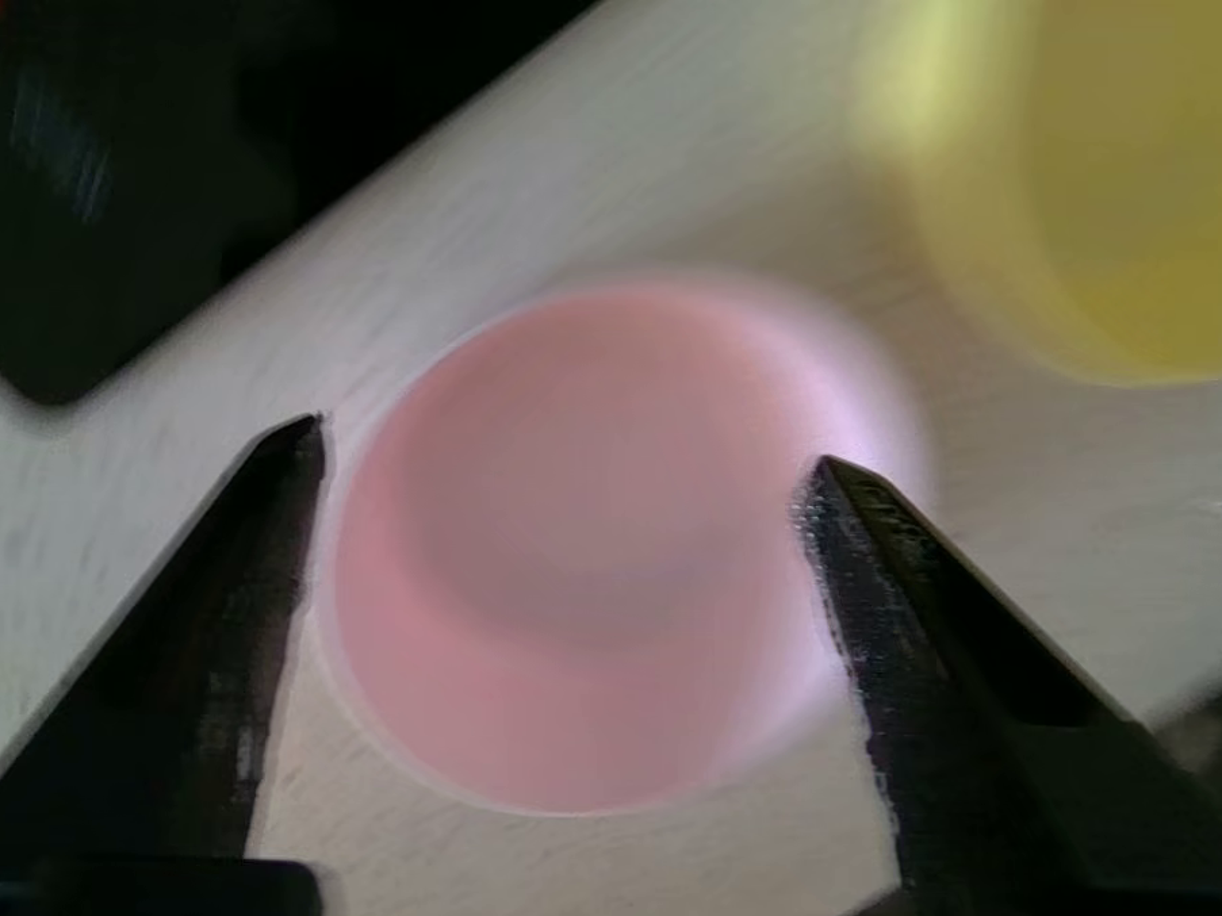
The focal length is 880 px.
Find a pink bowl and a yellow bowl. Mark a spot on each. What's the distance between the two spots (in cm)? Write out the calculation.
Pink bowl: at (581, 658), depth ≈ 23.3 cm
Yellow bowl: at (1110, 133), depth ≈ 19.6 cm
Offset across the image ≈ 17.0 cm
Depth offset = 23.3 − 19.6 = 3.7 cm
Straight-line distance = √(offset across the image² + depth offset²) = √(17.0² + 3.7²) = 17.4 cm
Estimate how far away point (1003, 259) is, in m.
0.188
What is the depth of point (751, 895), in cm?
30.1
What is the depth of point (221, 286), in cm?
18.5
